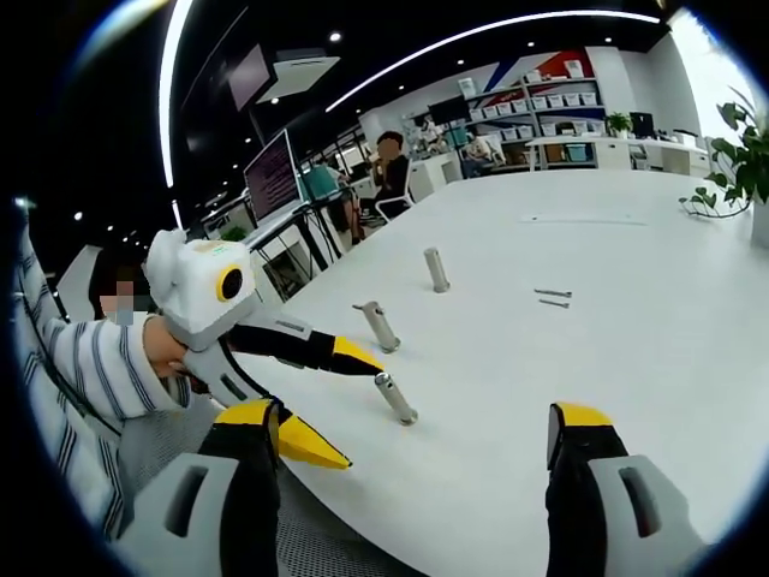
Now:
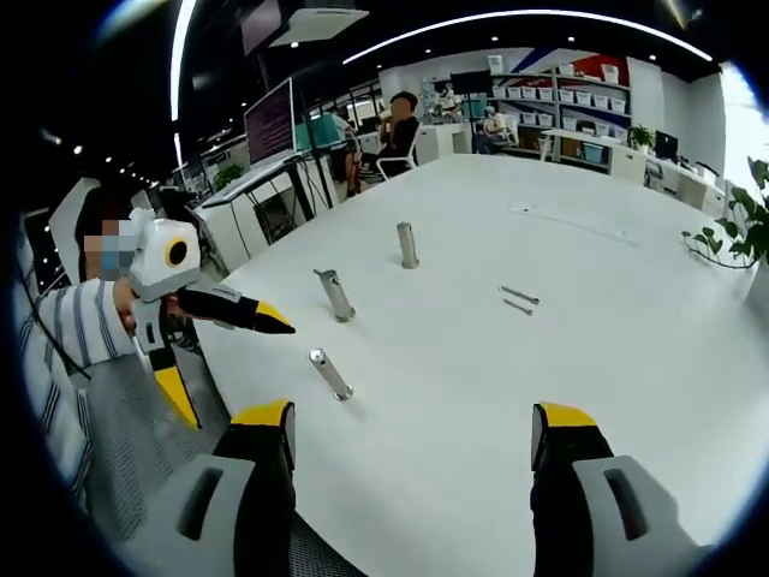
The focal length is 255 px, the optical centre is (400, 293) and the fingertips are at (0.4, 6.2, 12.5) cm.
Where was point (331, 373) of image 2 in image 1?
[395, 396]
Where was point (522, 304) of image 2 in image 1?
[557, 300]
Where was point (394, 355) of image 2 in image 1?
[450, 371]
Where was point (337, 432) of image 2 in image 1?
[406, 456]
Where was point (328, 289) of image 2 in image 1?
[372, 320]
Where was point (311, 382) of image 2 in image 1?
[373, 412]
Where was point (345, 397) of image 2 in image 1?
[410, 421]
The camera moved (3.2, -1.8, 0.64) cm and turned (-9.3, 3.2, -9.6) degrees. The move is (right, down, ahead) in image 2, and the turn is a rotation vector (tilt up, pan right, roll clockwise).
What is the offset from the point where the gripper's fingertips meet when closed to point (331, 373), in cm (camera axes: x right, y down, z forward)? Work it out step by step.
Same point in image 1: (395, 396)
Lens distortion: too large to triangulate
Depth by eye ≈ 19.5 cm
Right of the camera ≈ -5.7 cm
Down from the camera ≈ 6.5 cm
Offset = (right, down, depth) - fingertips = (-5.7, 6.5, 19.5) - (0.4, 6.2, 12.5) = (-6.1, 0.3, 7.0) cm
Between the fingers? no
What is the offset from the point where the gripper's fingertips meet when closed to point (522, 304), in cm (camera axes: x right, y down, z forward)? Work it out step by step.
Same point in image 1: (557, 300)
Lens distortion: too large to triangulate
Depth by eye ≈ 26.8 cm
Right of the camera ≈ 14.0 cm
Down from the camera ≈ 1.2 cm
Offset = (right, down, depth) - fingertips = (14.0, 1.2, 26.8) - (0.4, 6.2, 12.5) = (13.6, -5.0, 14.3) cm
Between the fingers? no
